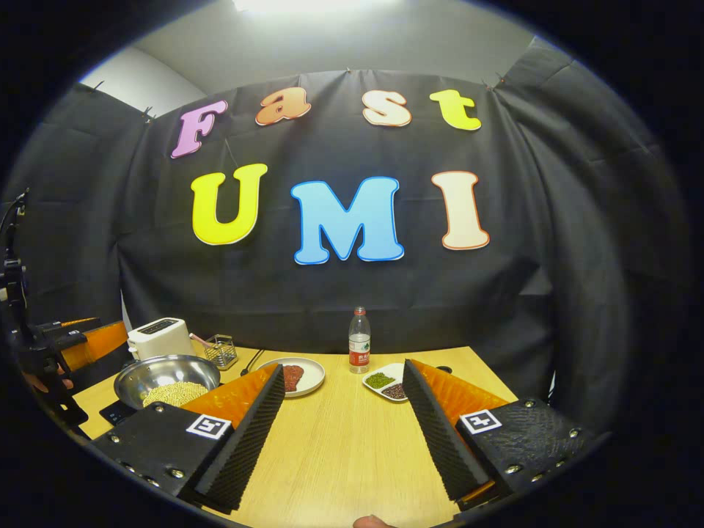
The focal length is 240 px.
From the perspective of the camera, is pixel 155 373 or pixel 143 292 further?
pixel 143 292

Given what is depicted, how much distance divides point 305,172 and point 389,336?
676 mm

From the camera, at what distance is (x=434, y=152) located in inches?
27.75

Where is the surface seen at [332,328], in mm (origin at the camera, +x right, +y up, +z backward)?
(-61, -235, -733)

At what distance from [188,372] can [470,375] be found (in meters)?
0.73

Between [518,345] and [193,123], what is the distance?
1.75m

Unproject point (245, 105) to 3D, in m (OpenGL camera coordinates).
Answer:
(-0.460, 0.811, -0.744)

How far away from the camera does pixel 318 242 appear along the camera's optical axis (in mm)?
728

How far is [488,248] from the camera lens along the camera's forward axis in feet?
2.23

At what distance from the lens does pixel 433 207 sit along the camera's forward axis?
0.70m

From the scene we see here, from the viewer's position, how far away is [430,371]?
121 mm

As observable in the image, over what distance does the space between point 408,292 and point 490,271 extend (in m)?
0.29

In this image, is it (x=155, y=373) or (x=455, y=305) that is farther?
(x=455, y=305)

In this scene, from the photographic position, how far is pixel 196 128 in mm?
742

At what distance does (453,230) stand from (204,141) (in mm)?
1080

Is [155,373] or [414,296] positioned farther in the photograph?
[414,296]

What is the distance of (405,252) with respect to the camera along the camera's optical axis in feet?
2.34

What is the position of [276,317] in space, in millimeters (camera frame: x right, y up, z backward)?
(-250, -202, -741)

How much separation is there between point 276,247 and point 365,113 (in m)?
0.67

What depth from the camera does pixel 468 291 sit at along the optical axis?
0.69 meters

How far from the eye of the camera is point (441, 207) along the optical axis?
2.305 feet
